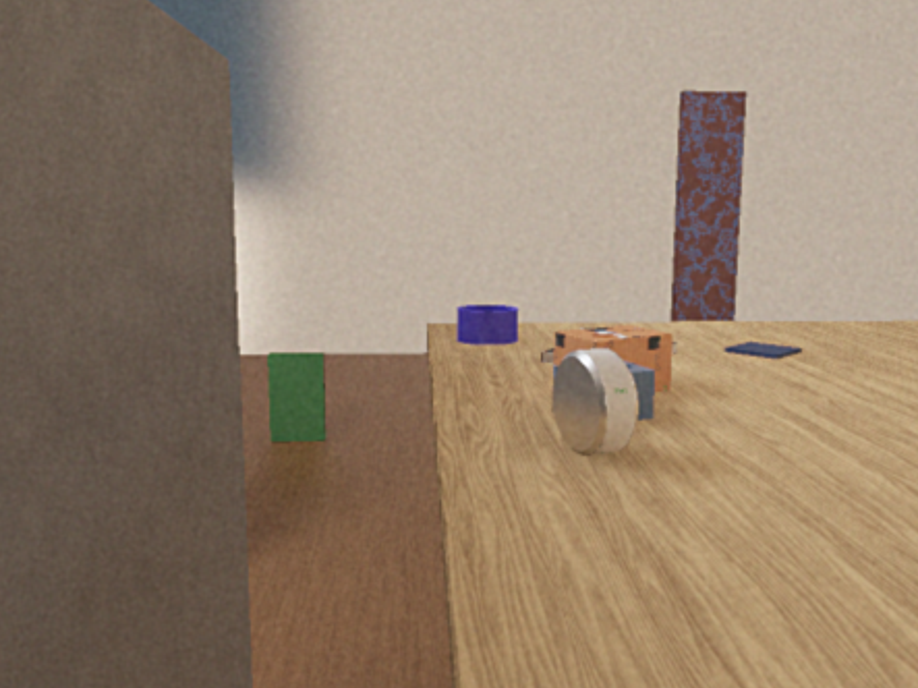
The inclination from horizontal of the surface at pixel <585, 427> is 90 deg.
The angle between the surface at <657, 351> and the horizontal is 90 deg.
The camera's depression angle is 10 deg.
